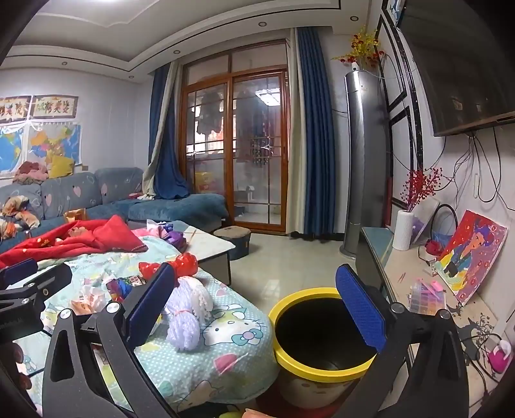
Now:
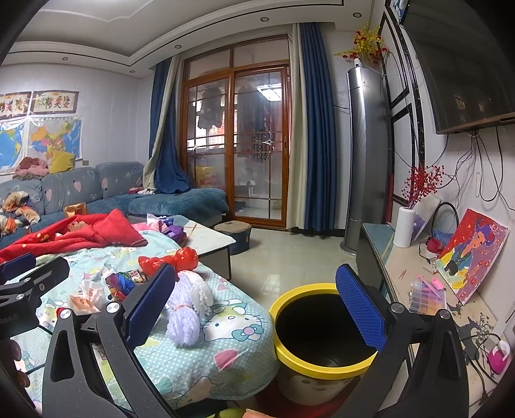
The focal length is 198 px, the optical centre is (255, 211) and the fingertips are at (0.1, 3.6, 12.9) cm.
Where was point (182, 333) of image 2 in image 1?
[182, 338]
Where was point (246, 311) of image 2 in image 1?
[245, 316]
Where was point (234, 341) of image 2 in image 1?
[234, 346]
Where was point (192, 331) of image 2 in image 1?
[192, 336]
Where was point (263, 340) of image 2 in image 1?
[263, 344]
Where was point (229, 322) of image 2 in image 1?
[229, 327]
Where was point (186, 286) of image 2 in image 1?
[186, 292]
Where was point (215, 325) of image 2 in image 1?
[215, 330]
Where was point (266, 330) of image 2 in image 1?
[265, 335]
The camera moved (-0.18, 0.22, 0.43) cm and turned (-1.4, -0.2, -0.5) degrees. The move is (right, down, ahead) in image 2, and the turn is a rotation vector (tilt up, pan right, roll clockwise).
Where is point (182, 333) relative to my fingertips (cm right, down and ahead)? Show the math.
Same point in image 1: (182, 338)
Lens distortion: too large to triangulate
Estimated depth ~ 21.1 cm
Right of the camera ~ -9.7 cm
Down from the camera ~ 16.1 cm
Offset = (right, down, depth) - fingertips = (-9.7, 16.1, 21.1) - (0.1, 3.6, 12.9) = (-9.8, 12.5, 8.2) cm
Between the fingers? no
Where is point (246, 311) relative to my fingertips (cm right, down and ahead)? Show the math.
Same point in image 1: (245, 316)
Lens distortion: too large to triangulate
Estimated depth ~ 30.6 cm
Right of the camera ~ -1.6 cm
Down from the camera ~ 17.1 cm
Offset = (right, down, depth) - fingertips = (-1.6, 17.1, 30.6) - (0.1, 3.6, 12.9) = (-1.7, 13.5, 17.7) cm
Between the fingers? no
